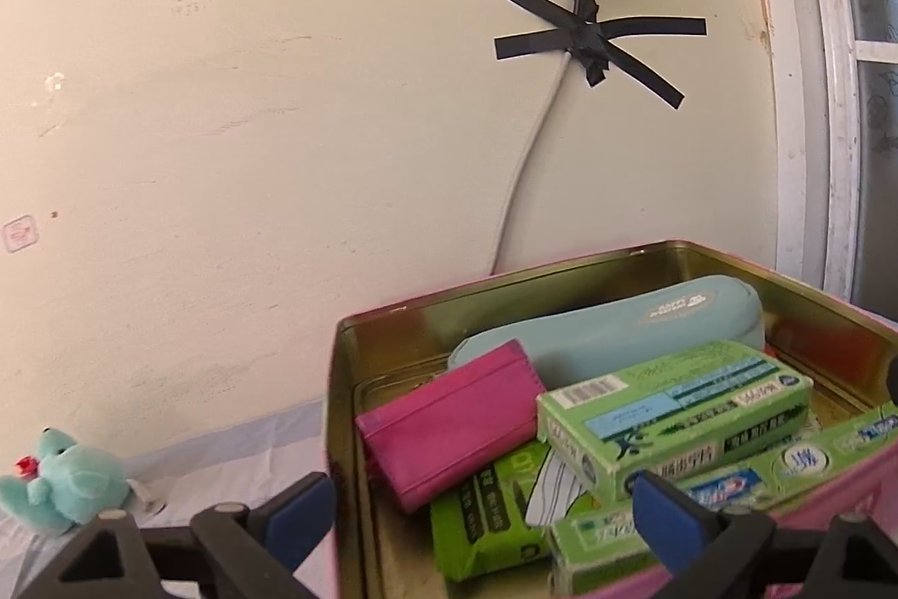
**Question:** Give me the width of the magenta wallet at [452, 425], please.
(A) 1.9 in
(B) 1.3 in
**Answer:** A

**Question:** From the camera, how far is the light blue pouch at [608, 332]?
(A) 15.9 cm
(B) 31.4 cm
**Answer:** B

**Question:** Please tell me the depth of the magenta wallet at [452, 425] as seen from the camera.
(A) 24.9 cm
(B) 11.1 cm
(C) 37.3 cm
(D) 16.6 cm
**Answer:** A

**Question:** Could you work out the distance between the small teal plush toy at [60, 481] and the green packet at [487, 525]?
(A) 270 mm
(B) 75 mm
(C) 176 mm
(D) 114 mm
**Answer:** A

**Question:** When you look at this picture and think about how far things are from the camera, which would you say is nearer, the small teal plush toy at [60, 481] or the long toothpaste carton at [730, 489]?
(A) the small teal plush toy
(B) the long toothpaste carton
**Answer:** B

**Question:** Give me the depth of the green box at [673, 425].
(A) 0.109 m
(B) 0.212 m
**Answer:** B

